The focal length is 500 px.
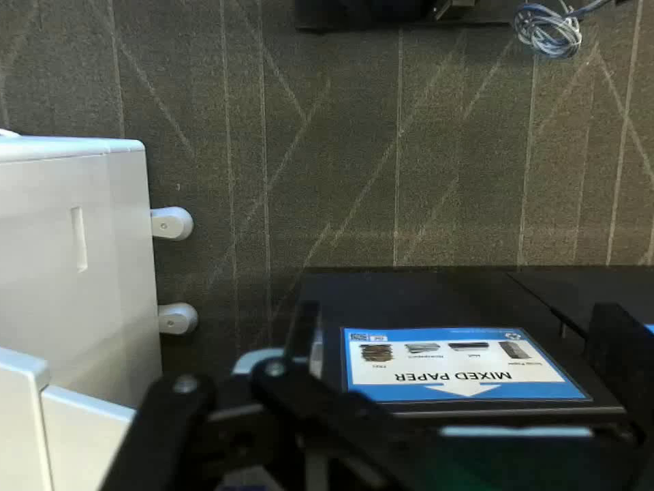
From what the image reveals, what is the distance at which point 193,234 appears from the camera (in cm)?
119.7

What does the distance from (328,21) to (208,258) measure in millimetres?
598

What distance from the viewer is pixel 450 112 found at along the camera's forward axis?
1.12 m

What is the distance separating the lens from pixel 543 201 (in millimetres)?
1166

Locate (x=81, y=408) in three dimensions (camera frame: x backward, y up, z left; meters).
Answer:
(-0.299, -0.094, 0.141)

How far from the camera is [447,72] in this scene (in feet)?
3.62

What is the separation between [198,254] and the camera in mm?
1207

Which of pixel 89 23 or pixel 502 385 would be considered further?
pixel 89 23

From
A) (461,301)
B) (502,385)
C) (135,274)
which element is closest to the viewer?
(502,385)

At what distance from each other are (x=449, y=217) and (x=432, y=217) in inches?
1.69

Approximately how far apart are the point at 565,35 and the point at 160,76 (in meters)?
0.82

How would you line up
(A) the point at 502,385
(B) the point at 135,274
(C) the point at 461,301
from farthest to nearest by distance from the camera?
(B) the point at 135,274 → (C) the point at 461,301 → (A) the point at 502,385

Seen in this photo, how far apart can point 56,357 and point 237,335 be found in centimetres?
51.6

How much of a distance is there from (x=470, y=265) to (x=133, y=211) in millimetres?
769

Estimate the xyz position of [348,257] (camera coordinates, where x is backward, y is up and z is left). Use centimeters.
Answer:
(-120.1, -2.9, -5.3)

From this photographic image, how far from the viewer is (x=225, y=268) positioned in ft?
3.98

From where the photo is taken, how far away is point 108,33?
1102 mm

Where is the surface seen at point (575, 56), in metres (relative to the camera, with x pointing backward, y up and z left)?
(-1.091, 0.425, -0.560)

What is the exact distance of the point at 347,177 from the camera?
45.63 inches

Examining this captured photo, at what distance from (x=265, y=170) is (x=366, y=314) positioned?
46.9 cm

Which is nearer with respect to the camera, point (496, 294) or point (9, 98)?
point (496, 294)

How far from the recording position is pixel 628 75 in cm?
109.8
